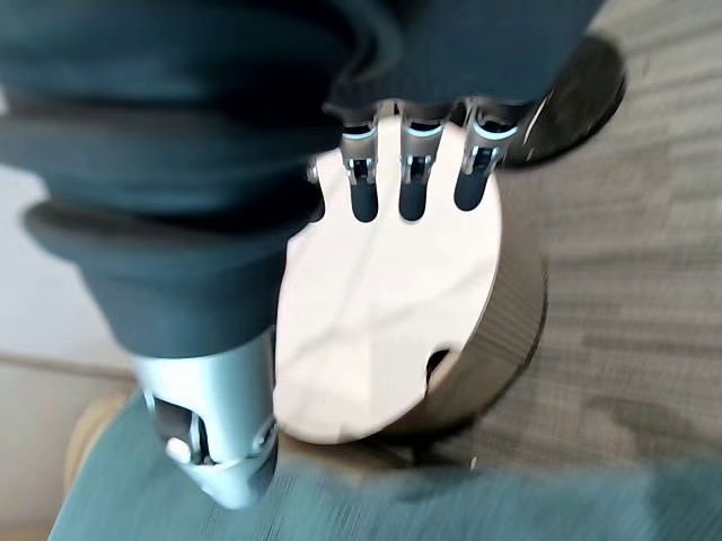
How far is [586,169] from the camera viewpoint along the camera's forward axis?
66.5 centimetres

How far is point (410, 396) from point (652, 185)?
21.70 inches

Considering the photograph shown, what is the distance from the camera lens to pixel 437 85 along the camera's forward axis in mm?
75

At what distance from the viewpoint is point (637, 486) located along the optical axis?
0.309ft

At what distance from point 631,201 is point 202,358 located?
2.499ft

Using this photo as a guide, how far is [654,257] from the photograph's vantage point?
564 millimetres

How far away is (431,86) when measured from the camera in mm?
75

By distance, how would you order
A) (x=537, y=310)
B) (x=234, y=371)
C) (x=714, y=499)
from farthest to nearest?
(x=537, y=310)
(x=714, y=499)
(x=234, y=371)

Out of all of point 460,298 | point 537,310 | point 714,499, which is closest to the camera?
point 714,499

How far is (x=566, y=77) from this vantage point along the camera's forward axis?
0.710 m

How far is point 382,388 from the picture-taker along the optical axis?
0.469m

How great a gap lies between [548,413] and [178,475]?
1.902ft

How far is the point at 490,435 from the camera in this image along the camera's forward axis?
2.011 ft

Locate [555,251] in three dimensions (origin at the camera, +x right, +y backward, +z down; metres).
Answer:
(0.379, -0.651, -0.067)

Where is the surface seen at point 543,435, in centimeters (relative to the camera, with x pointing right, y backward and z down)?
(31.4, -57.5, 23.6)

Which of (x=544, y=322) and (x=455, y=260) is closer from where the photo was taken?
(x=455, y=260)

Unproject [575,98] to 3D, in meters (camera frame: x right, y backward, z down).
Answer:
(0.441, -0.689, -0.368)

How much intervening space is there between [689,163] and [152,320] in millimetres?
805

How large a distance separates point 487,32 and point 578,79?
0.837 metres

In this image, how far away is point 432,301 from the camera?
1.513ft

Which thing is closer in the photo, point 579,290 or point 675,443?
point 675,443

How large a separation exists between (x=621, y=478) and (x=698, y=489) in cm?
1.7

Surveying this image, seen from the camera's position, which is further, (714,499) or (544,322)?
(544,322)
